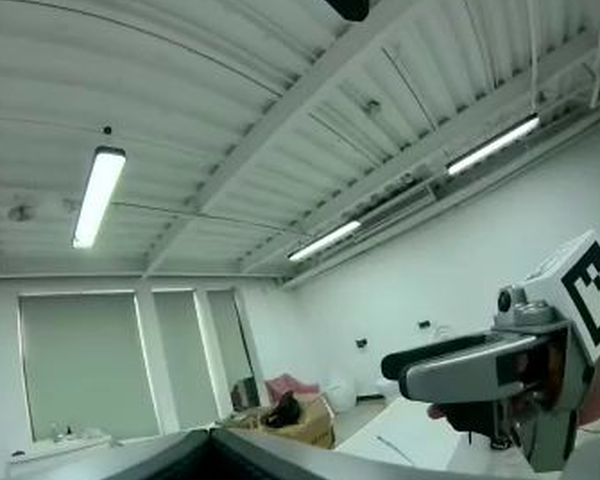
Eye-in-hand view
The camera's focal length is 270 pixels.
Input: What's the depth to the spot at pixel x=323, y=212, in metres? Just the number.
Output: 3.643
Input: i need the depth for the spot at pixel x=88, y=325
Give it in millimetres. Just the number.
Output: 2433
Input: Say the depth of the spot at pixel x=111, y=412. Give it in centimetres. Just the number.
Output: 213.1
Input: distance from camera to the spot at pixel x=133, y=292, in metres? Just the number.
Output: 3.114
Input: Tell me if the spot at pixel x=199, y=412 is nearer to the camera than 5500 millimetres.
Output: Yes.
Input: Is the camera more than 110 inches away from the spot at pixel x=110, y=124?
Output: No.
